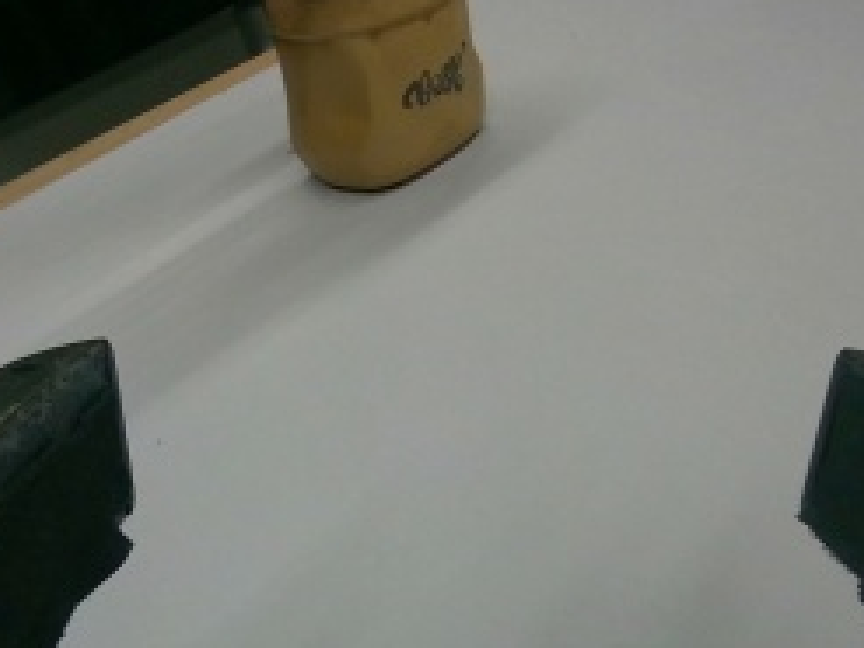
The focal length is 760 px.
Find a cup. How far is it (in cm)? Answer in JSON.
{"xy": [383, 82], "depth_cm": 28.0}
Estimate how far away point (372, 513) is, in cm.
18.5
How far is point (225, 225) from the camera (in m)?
0.32
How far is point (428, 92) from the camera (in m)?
0.29
